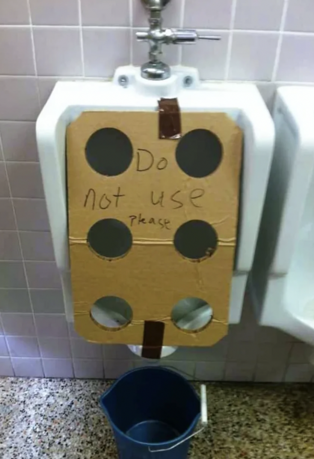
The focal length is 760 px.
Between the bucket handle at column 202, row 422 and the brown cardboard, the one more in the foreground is the brown cardboard.
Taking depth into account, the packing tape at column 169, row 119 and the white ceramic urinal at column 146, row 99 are 0.07 meters apart.
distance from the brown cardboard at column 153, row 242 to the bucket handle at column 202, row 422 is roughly 0.51 meters
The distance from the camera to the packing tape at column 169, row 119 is 1.50 meters.
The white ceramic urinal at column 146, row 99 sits 1.53 meters from the camera.
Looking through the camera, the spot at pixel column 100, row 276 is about 1.59 meters away.
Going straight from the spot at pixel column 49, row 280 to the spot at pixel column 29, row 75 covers 0.58 meters.
